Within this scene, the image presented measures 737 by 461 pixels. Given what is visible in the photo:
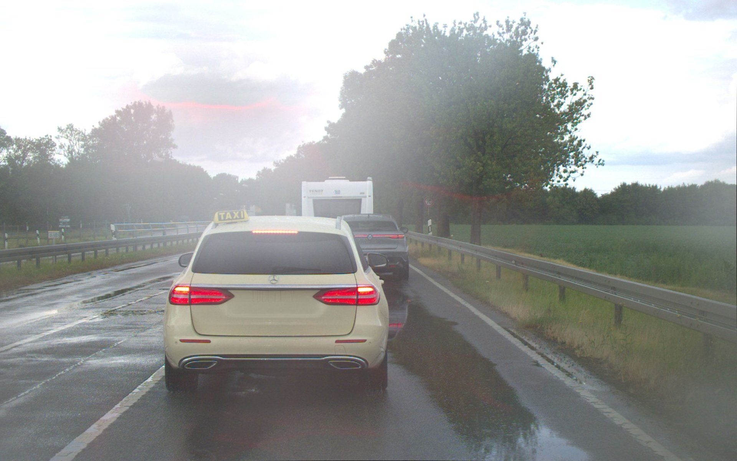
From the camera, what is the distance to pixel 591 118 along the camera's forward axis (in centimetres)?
6116

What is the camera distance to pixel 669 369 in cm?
1174

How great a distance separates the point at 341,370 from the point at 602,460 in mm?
2405

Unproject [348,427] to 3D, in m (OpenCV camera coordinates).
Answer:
(-0.13, 1.45, 9.57)

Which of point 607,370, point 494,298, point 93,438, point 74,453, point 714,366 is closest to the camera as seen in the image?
point 74,453

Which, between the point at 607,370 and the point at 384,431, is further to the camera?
the point at 607,370

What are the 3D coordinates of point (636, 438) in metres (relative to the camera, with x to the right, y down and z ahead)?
(1.81, 1.42, 8.82)

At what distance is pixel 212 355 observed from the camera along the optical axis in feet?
32.3

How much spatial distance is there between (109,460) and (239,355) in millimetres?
1852

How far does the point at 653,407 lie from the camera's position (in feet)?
33.7

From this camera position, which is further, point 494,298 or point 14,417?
point 494,298

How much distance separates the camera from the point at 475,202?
3040 inches

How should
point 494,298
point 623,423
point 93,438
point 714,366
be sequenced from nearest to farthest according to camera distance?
point 93,438
point 623,423
point 714,366
point 494,298

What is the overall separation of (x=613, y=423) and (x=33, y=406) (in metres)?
4.48

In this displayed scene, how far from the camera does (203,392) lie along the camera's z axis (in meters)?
9.83

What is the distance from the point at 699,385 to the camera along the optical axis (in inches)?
419

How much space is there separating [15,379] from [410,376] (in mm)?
4199

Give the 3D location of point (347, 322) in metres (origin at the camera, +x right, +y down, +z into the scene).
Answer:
(-0.14, 0.73, 9.95)

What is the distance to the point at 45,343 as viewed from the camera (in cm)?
1542

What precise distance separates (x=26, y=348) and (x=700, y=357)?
24.1ft

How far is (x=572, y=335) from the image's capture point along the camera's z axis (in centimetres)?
1547

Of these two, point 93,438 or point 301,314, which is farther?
point 301,314

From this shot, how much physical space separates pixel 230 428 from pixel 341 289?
133cm
